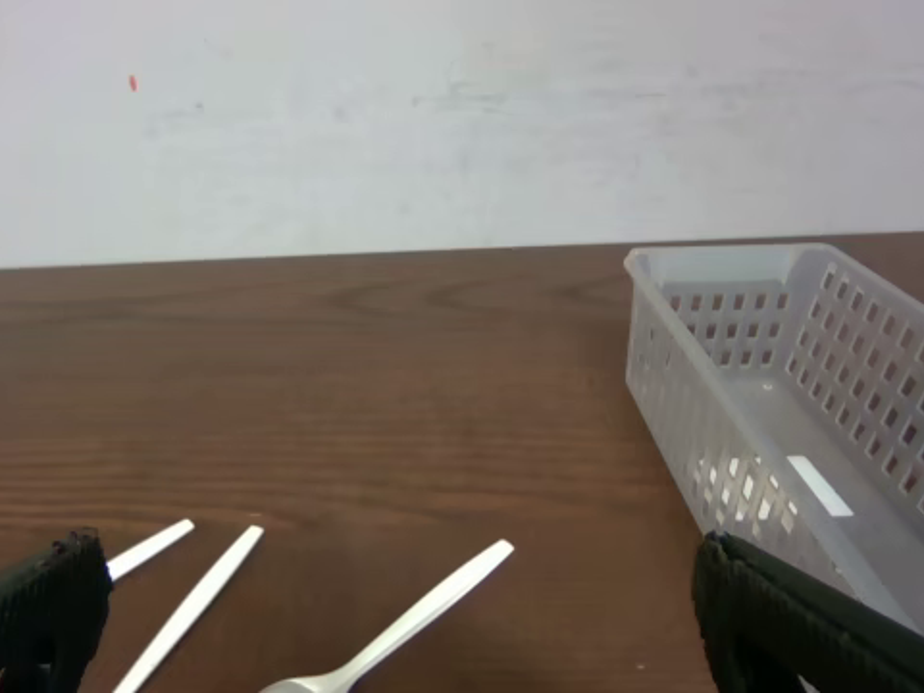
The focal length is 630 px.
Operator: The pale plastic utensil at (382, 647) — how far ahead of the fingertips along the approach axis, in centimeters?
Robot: 10.8 centimeters.
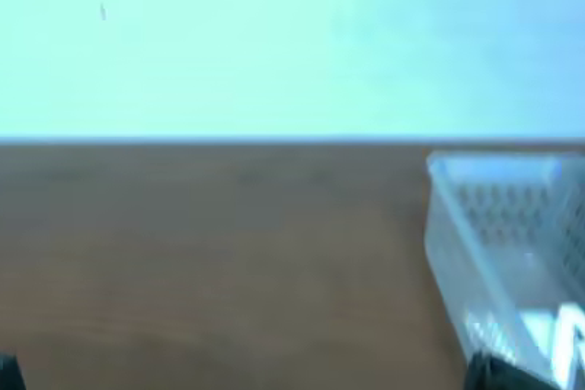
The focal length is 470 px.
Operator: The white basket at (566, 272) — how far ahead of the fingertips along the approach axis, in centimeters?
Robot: 25.3 centimeters.
